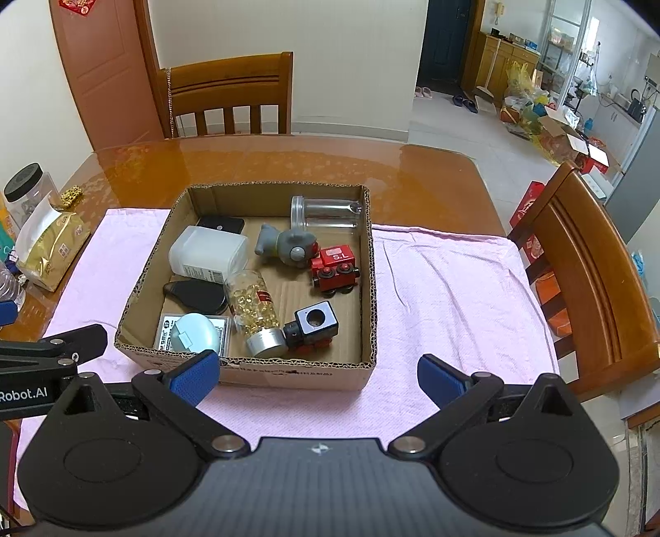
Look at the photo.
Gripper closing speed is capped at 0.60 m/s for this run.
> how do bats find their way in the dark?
Most bats use echolocation, making calls and listening for the echoes.
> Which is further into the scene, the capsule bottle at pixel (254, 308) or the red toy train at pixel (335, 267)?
the red toy train
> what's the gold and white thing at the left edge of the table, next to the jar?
a pack of tissues
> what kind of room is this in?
a home dining area
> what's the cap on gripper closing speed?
It's capped at 0.60 m/s.
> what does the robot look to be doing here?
It looks set up to pick items out of, or place them into, the open box.
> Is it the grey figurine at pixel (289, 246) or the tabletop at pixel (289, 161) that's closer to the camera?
the grey figurine
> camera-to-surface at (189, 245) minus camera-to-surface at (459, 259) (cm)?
about -6.9 centimetres
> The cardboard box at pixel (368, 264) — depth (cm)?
about 31.3 centimetres
